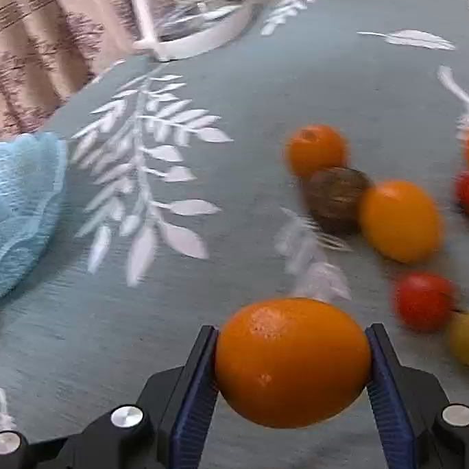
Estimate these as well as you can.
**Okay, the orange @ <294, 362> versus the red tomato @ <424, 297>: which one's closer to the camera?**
The orange.

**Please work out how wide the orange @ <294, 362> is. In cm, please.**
4.0 centimeters.

